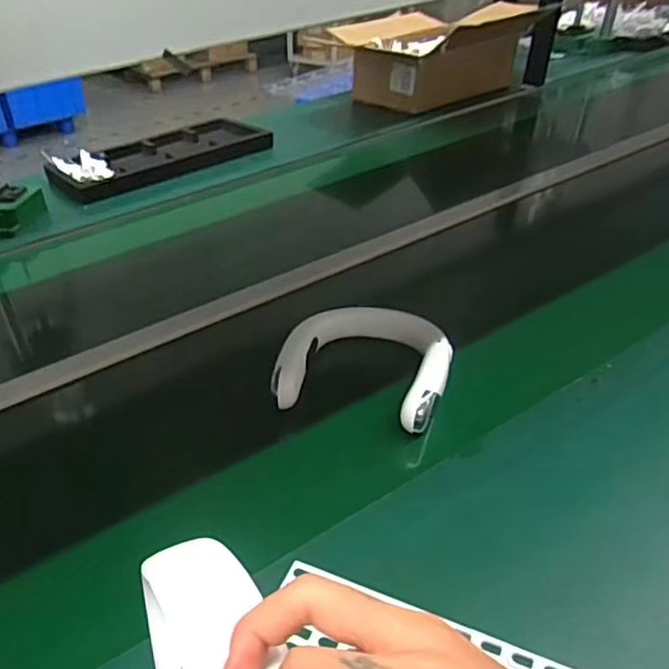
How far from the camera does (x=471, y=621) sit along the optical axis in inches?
19.94

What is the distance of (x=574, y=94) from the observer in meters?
2.297

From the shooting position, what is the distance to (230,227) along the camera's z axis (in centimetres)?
162.4

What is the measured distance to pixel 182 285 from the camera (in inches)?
61.47

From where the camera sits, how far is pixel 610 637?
48.6 cm

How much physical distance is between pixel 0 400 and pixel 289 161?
3.483 feet

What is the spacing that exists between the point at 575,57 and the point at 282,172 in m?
1.150

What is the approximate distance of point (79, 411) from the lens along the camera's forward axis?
139.7 cm

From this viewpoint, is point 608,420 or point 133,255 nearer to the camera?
point 608,420

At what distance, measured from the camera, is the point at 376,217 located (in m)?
1.745

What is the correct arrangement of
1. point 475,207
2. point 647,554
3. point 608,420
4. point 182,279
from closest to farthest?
1. point 647,554
2. point 608,420
3. point 475,207
4. point 182,279

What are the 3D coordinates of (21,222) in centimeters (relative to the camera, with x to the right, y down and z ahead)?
(-59.8, -21.0, 112.4)

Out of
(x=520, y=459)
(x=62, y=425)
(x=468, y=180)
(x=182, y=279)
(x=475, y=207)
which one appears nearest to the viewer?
(x=520, y=459)

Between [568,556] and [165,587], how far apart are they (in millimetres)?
410

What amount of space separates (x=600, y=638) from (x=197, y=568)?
0.376m

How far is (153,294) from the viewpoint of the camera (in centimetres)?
151.4

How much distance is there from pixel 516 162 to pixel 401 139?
46.2 centimetres

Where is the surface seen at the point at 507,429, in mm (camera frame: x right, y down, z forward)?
(177, 105, 659)

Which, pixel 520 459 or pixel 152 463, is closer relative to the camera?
pixel 520 459

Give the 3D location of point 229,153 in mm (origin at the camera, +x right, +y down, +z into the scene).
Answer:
(-250, -395, 1440)

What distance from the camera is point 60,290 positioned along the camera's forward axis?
129.8 centimetres

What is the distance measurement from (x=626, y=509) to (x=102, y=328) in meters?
1.186

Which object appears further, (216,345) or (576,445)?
(216,345)
